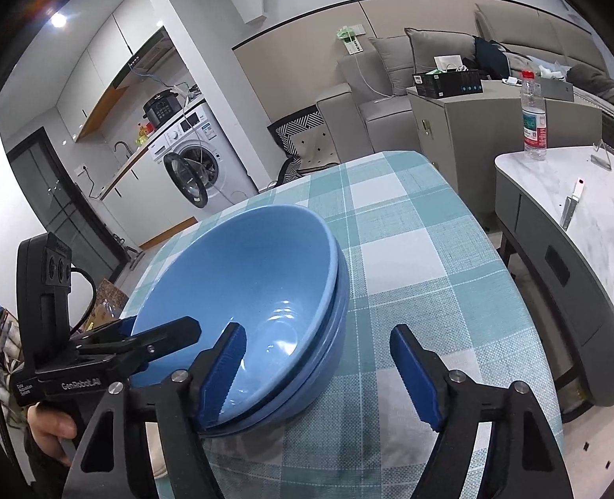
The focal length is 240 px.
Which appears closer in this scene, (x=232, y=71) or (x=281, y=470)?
(x=281, y=470)

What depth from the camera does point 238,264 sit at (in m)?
0.21

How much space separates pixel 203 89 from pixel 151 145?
60.5cm

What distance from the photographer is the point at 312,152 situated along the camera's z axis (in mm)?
1960

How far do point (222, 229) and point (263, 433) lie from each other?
0.18 m

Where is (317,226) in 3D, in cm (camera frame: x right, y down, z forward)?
(0.7, -1.4, 14.8)

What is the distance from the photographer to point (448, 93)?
0.47 metres

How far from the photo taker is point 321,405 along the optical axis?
155 mm

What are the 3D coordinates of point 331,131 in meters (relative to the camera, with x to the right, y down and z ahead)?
(0.118, -0.597, 1.110)

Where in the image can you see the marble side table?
(582, 215)

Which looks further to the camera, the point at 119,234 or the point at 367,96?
the point at 119,234

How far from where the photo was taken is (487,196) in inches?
22.70

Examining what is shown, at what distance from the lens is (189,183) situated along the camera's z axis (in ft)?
5.22

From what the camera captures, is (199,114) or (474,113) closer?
(474,113)

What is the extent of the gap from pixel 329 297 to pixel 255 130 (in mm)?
1731

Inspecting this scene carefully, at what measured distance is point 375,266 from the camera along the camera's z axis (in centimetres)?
23.5

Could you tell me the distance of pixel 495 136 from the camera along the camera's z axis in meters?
0.45

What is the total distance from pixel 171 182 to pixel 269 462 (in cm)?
209.5
